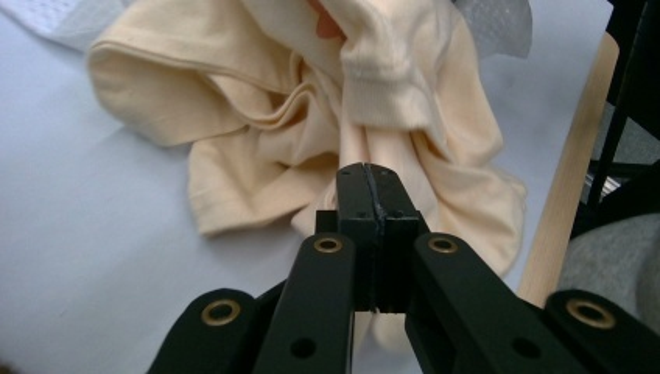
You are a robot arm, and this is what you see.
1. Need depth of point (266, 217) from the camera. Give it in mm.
156 millimeters
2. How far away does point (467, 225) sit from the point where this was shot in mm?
144 millimeters
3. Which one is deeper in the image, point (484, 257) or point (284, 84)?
point (284, 84)
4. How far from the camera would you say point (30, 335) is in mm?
135 millimeters
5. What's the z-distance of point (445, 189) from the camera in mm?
145 millimeters
